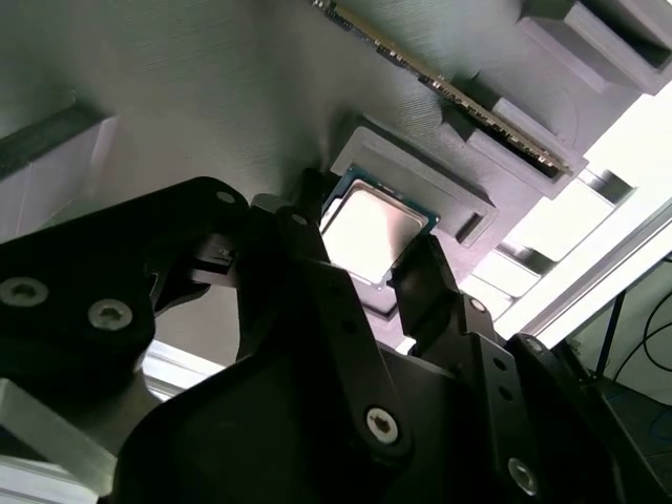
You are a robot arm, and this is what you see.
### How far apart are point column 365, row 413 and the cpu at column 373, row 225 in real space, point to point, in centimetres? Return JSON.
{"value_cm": 9}

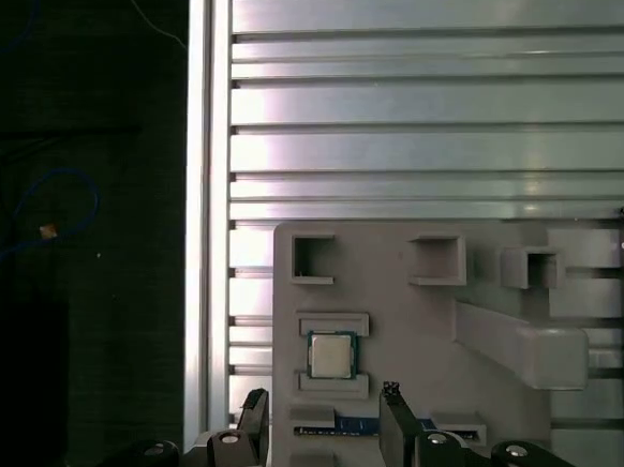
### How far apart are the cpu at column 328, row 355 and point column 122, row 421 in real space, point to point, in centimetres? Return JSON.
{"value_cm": 113}

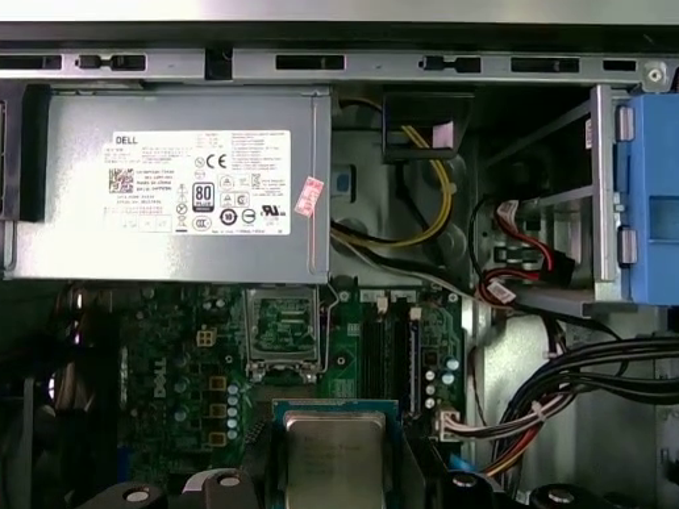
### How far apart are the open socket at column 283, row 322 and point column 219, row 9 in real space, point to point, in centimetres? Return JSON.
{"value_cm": 20}

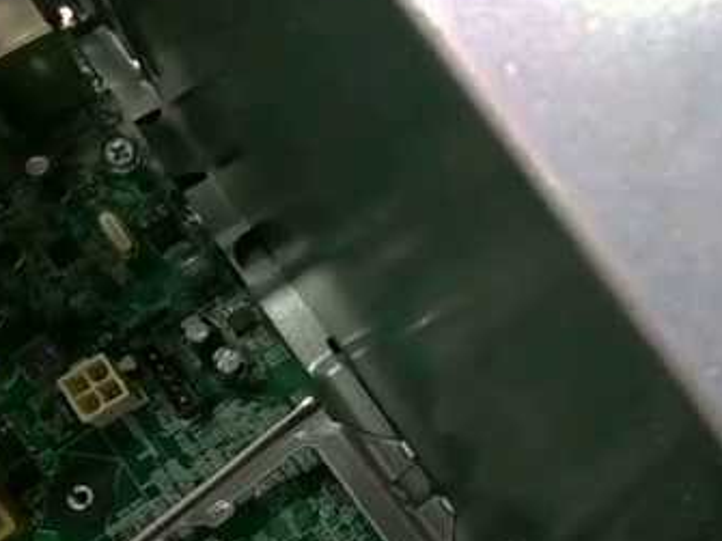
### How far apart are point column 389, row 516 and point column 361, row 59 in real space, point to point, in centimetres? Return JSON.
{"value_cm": 13}

